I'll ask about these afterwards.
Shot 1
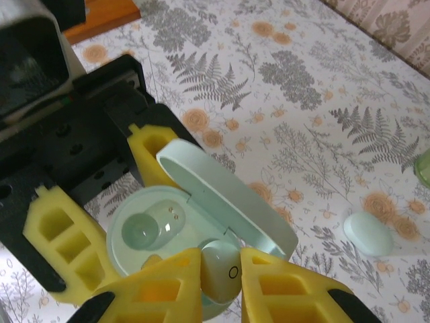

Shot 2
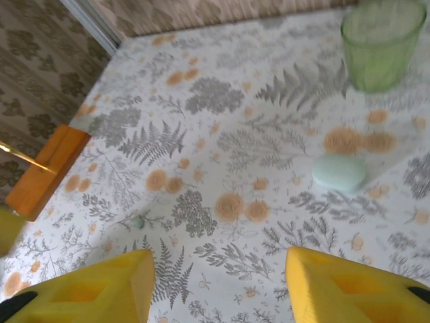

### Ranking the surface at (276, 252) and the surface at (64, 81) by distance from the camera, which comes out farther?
The surface at (64, 81).

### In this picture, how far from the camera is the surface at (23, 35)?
61.9 cm.

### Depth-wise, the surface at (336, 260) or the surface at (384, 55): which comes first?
The surface at (336, 260).

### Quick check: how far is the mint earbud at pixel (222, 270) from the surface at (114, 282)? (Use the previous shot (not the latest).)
3.3 cm.

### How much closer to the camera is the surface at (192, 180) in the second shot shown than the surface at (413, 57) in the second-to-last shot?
6.7 cm.

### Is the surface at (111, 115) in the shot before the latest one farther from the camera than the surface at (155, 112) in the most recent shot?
No.

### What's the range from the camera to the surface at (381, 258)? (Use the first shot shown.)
33.6 cm.

